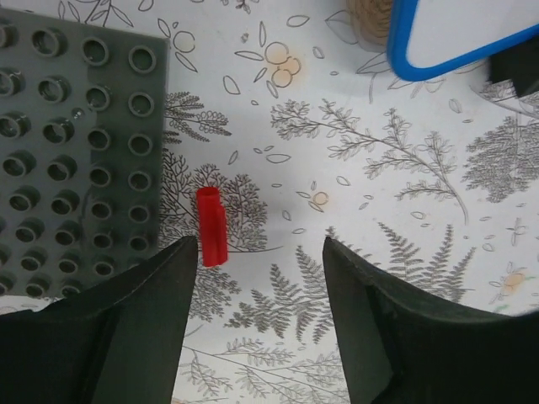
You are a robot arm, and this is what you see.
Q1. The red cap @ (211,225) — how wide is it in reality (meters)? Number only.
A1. 0.013

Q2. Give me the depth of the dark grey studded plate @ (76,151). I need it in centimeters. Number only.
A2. 13.6

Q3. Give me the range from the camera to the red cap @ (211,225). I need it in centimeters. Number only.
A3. 16.0

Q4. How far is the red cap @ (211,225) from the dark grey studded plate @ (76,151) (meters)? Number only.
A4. 0.066

